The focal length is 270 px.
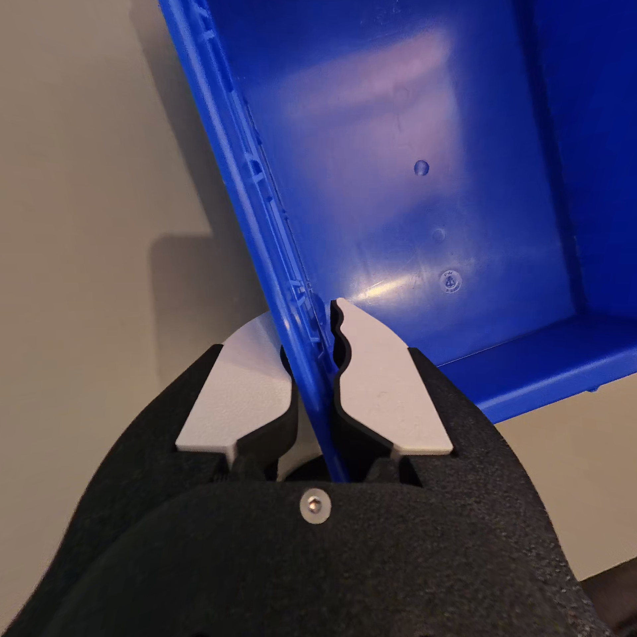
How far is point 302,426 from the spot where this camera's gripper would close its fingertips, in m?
0.097

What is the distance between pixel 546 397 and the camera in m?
0.145

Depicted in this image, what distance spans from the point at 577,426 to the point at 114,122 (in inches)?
14.85

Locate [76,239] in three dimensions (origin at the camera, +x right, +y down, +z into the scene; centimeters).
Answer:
(-14.7, -4.8, 16.2)

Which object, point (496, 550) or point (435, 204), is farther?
point (435, 204)

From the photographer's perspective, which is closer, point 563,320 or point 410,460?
point 410,460

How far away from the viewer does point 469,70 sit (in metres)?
0.163

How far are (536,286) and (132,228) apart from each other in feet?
0.879

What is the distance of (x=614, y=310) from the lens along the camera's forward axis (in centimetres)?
17.2

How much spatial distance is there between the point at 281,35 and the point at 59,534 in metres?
0.349

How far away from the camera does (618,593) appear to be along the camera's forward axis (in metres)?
0.270

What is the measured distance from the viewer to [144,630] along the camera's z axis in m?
0.036

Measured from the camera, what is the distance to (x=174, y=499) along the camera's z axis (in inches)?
1.98

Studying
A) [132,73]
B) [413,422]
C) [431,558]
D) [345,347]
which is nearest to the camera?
[431,558]

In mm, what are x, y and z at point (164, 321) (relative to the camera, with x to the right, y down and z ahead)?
(-99, 2, 172)

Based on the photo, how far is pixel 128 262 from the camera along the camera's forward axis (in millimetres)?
166

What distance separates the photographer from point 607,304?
17.5 centimetres

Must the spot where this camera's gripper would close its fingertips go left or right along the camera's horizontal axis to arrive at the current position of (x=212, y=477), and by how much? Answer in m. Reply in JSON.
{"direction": "left", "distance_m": 0.022}

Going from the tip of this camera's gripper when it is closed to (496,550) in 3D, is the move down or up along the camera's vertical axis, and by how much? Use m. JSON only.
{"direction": "down", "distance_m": 0.047}

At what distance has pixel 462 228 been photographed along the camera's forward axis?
17.6 centimetres

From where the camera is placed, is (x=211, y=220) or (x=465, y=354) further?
(x=465, y=354)

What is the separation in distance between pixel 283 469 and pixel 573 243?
0.835ft

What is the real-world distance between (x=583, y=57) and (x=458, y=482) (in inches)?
8.98

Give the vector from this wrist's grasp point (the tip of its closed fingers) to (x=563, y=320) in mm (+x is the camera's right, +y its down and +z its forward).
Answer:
(173, 10, 44)

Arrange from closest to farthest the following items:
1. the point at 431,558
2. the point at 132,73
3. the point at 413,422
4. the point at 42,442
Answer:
the point at 431,558
the point at 413,422
the point at 132,73
the point at 42,442

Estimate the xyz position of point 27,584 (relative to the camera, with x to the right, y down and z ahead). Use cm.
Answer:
(-20.4, 18.7, 18.8)

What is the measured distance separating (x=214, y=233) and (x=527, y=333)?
0.223 metres
